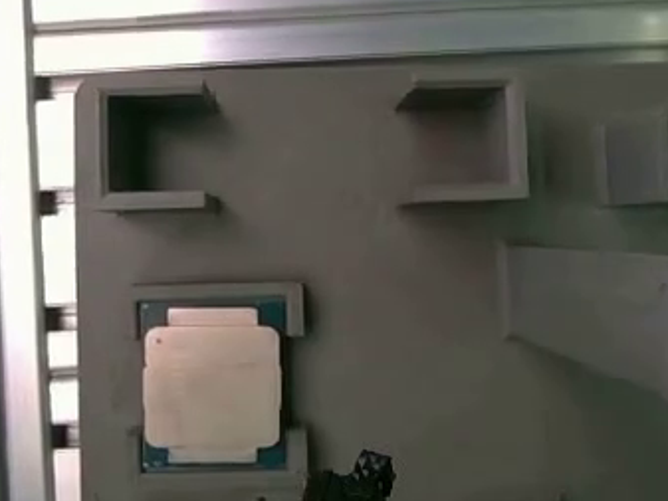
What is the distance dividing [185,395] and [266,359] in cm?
2.8

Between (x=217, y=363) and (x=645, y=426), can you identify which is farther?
(x=645, y=426)

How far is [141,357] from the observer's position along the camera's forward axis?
26.0 cm

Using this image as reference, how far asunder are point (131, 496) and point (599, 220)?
183mm

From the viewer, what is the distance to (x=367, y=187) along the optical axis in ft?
0.872

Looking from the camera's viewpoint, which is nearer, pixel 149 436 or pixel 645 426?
pixel 149 436

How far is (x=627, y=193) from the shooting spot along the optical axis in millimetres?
255

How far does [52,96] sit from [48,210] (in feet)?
0.132

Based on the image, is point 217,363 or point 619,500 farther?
point 619,500

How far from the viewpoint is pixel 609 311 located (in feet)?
0.584

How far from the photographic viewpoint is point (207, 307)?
0.824 ft

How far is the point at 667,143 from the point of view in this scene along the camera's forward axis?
23.3cm

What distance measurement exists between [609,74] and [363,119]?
87mm

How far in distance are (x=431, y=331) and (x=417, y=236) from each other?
3.2 cm

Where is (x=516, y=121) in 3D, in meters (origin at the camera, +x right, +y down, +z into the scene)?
(0.053, -0.038, 0.229)

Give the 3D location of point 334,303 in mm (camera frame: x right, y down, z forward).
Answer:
(0, 18, 267)

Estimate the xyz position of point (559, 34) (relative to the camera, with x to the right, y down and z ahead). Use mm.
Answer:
(79, -76, 276)

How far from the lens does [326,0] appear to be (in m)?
0.270

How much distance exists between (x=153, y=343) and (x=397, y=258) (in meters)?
0.085

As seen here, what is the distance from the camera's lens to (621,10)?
0.277 metres

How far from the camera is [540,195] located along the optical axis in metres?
0.271
